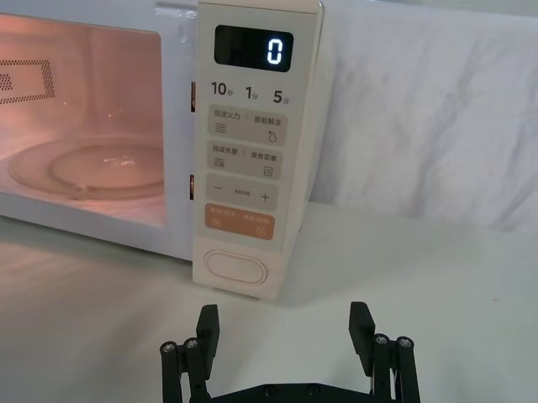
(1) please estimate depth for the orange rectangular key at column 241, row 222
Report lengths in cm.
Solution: 27.1 centimetres
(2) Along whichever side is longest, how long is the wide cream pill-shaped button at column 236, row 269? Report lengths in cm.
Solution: 5.8 centimetres
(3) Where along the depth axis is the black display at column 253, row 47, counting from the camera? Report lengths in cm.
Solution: 21.6 centimetres
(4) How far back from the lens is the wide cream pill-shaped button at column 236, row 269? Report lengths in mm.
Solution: 292 millimetres
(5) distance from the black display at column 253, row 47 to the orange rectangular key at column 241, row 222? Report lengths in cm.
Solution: 13.0 centimetres
